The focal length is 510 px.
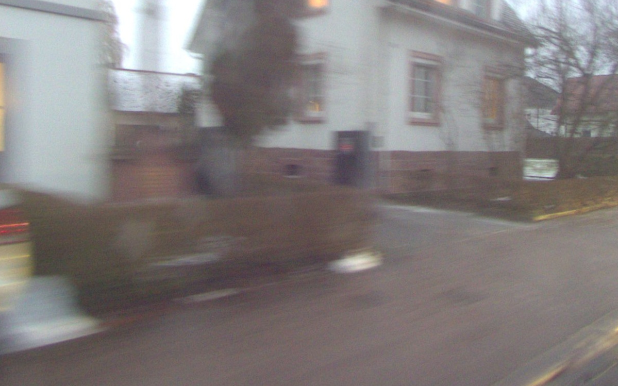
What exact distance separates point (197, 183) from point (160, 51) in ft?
15.5

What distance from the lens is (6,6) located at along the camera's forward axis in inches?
275

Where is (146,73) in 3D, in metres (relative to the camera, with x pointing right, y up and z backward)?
(-2.30, 1.62, -7.11)

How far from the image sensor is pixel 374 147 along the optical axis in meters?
12.2

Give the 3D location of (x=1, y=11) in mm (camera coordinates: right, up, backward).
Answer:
(-4322, 2455, -6954)

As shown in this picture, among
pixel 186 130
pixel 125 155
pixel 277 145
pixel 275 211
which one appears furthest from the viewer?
pixel 277 145

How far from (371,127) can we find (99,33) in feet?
21.4

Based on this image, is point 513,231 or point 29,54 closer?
point 29,54

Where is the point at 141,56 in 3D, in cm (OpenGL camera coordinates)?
(-235, 184, -702)

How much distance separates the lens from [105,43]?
8.01 metres

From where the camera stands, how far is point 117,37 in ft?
25.9

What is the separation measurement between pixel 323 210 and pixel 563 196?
6787 mm

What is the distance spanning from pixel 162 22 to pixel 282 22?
122 inches

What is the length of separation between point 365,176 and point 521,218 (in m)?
3.98

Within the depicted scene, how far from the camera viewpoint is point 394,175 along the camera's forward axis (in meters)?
12.8

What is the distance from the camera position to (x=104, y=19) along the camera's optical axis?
8.09 meters

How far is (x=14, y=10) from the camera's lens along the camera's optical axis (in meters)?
7.05

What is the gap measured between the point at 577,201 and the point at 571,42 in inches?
186

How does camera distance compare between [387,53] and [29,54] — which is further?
[387,53]

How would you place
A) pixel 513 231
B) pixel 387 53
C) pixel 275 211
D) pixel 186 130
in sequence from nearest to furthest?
pixel 275 211, pixel 186 130, pixel 513 231, pixel 387 53

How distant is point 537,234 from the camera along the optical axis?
26.4ft

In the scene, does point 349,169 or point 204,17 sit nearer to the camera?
point 204,17

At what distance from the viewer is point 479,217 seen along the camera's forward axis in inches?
372
